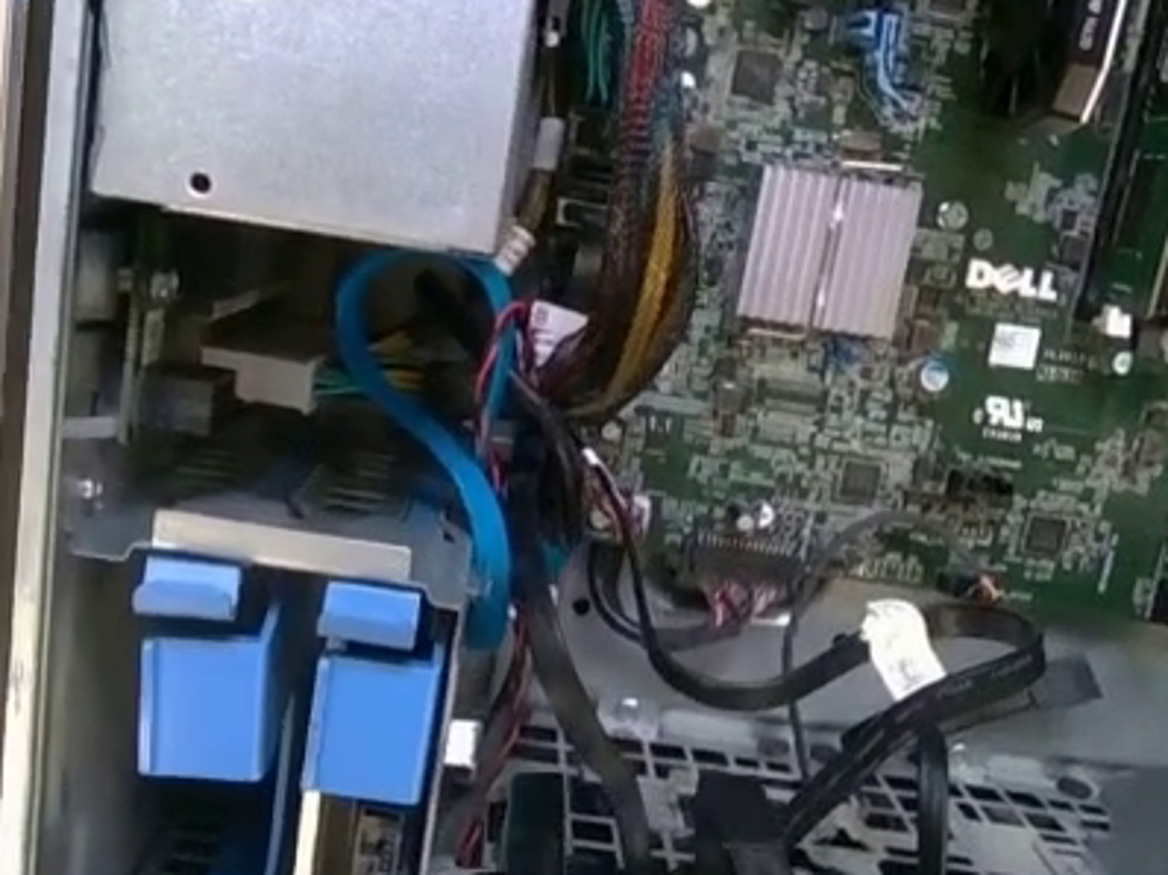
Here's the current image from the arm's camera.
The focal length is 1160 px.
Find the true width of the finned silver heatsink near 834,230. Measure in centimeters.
4.1
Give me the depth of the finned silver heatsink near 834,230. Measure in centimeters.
30.9
